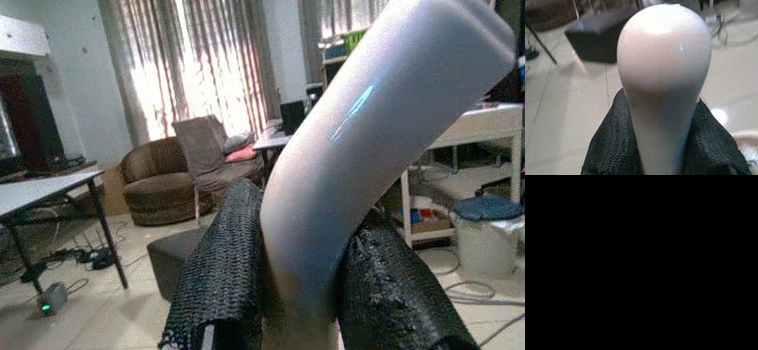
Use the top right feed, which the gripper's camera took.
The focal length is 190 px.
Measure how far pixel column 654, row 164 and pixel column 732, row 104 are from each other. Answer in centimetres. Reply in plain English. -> It comes to 95.0 cm.
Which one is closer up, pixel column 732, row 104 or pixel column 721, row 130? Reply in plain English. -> Should be pixel column 721, row 130.
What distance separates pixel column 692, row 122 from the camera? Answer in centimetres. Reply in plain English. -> Around 6.4 cm.
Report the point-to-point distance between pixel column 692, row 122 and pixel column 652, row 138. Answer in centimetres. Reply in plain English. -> About 1.6 cm apart.
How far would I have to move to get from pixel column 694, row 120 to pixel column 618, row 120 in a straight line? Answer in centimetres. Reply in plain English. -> Around 2.6 cm, point to point.
